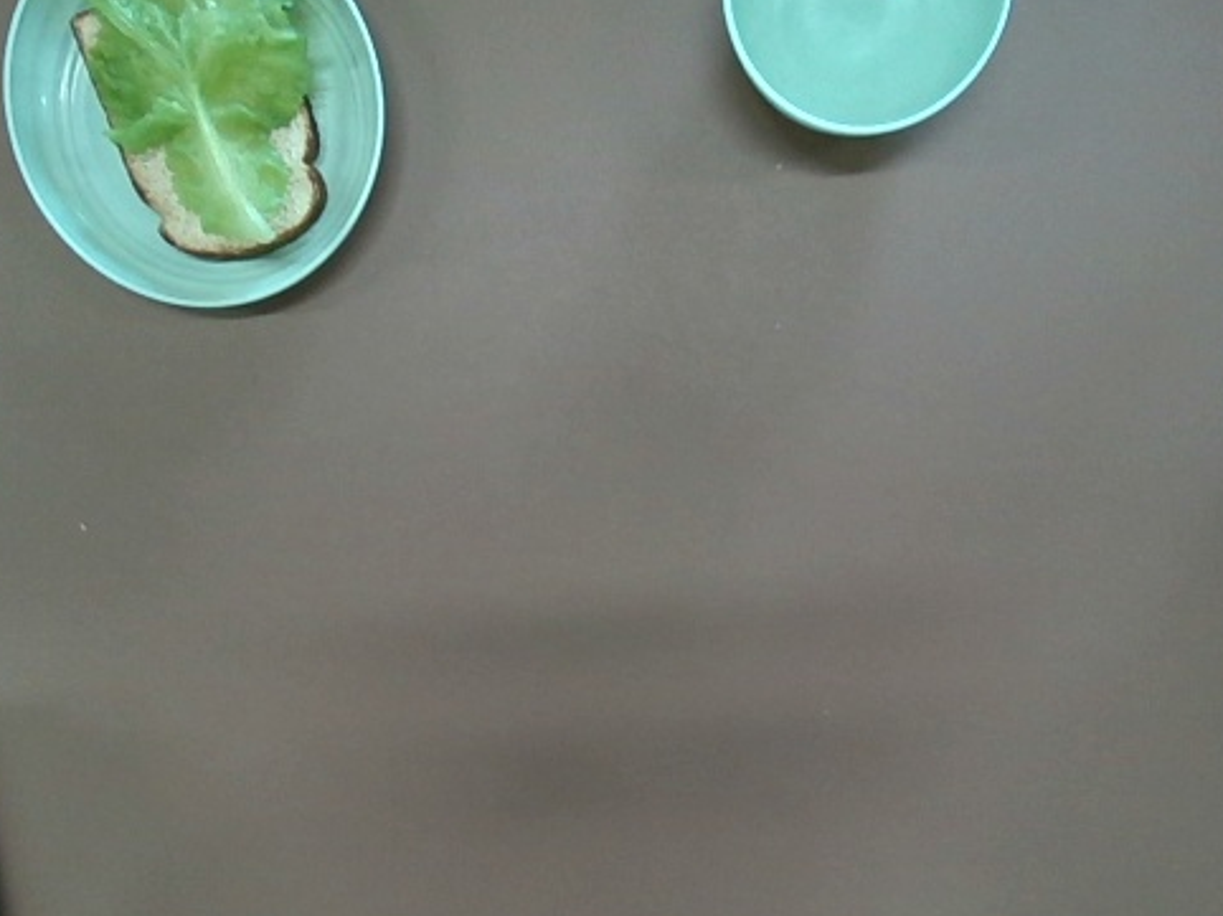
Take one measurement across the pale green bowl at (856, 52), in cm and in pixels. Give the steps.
True size ~ 12.1 cm
Edge pixels: (737, 53), (993, 53)
Size in pixels = 993 - 737 = 256 px
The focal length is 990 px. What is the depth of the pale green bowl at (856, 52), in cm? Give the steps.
Distance = focal length * true size / size in pixels = 990 * 12.1 / 256 = 46.8 cm
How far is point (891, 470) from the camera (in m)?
0.55
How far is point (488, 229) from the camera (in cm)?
53.1
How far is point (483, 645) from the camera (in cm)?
57.7
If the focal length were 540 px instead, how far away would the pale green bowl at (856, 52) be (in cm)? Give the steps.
Distance = focal length * true size / size in pixels = 540 * 12.1 / 256 = 25.5 cm
